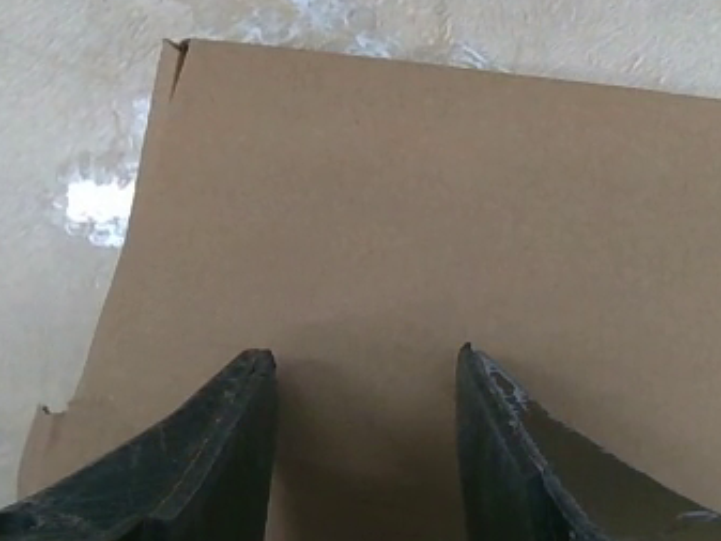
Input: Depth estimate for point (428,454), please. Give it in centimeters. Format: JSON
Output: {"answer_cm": 15.2}
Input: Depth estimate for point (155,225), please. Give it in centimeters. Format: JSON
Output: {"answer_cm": 16.9}
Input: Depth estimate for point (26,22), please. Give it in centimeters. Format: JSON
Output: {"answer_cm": 22.2}
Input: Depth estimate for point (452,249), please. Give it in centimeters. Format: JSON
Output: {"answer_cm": 15.7}
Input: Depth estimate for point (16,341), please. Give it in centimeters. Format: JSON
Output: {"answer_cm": 21.7}
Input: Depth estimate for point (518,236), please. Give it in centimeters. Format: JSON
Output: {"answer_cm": 15.6}
